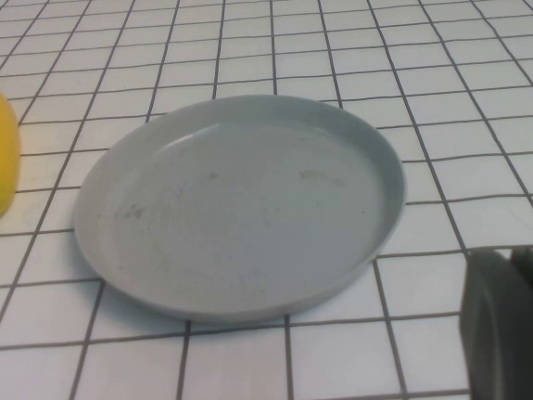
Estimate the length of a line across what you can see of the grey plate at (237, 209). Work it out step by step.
Physical size ≈ 18.5 cm
Edge pixels: (75, 230), (405, 188)
Size in the image = √((405 − 75)² + (230 − 188)²) = 333 px
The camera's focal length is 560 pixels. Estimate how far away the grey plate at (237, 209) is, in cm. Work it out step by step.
Distance from the camera = focal length × physical size ÷ size in the image = 560 × 18.5 ÷ 333 = 31.1 cm
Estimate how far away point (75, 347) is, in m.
0.266
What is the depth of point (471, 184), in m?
0.341
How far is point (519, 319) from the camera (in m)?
0.078
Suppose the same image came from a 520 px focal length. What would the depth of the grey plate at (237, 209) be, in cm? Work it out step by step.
Distance from the camera = focal length × physical size ÷ size in the image = 520 × 18.5 ÷ 333 = 28.9 cm
